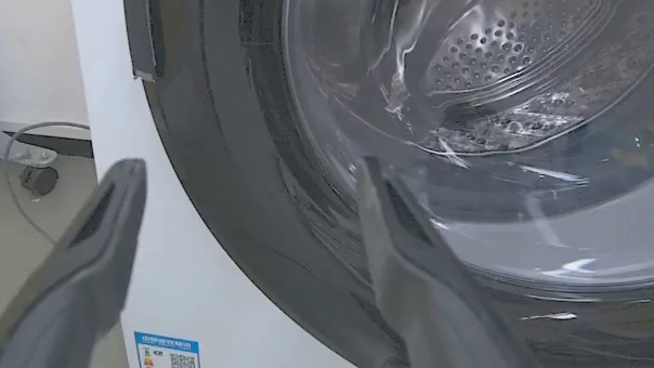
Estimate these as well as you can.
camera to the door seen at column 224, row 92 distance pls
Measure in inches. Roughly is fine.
14 inches
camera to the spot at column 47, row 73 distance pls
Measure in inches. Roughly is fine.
37 inches
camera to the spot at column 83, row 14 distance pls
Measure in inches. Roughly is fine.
14 inches
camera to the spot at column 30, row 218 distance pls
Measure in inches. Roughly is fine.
35 inches
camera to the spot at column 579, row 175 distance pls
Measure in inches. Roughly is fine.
16 inches
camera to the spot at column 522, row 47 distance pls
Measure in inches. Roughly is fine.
15 inches
